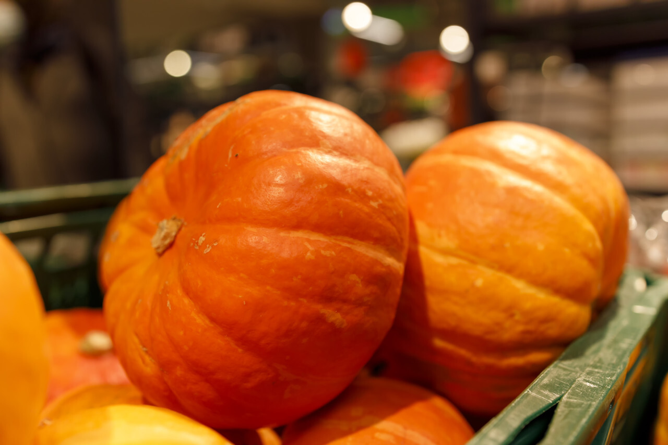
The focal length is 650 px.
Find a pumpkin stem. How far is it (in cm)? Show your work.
Location: (166, 233)
Endpoints: (155, 252), (176, 217)
Span in pixels = sqrt((176 - 155)^2 + (252 - 217)^2) = 41 px
Real span: about 2.2 cm
Distance from the camera = focal length * real span / span in pixels = 650 * 2.2 / 41 = 34.9 cm
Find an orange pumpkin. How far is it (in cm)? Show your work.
Location: (257, 262)
Endpoints: (171, 407), (345, 110)
Span in pixels = sqrt((345 - 171)^2 + (407 - 110)^2) = 344 px
Real span: about 17.5 cm
Distance from the camera = focal length * real span / span in pixels = 650 * 17.5 / 344 = 33.1 cm
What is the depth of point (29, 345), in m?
0.302
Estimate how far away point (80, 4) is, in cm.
51.0
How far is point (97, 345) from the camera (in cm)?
38.6
